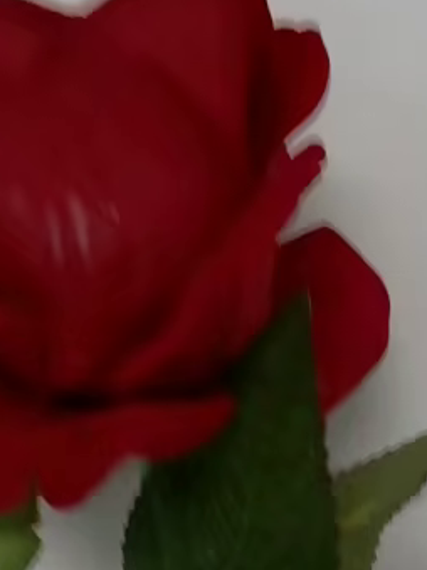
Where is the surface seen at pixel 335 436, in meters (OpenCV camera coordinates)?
(0.026, 0.033, 0.142)

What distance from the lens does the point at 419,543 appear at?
0.141m

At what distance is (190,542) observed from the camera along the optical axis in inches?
3.62

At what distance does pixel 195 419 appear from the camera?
0.089 metres

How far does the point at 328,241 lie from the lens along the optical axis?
0.133m

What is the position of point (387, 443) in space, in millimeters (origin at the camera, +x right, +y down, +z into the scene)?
(38, 34, 143)

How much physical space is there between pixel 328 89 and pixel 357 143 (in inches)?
0.54

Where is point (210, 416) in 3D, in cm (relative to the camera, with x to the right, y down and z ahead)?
(0.0, 1.8, 9.0)

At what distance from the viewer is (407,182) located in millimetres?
150

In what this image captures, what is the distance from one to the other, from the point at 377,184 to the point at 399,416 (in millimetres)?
51

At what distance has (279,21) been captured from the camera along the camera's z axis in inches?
6.02

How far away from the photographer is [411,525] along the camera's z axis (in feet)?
0.463

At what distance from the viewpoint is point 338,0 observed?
0.507ft

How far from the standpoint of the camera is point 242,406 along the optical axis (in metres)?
0.091

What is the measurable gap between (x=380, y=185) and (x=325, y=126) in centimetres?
1.8
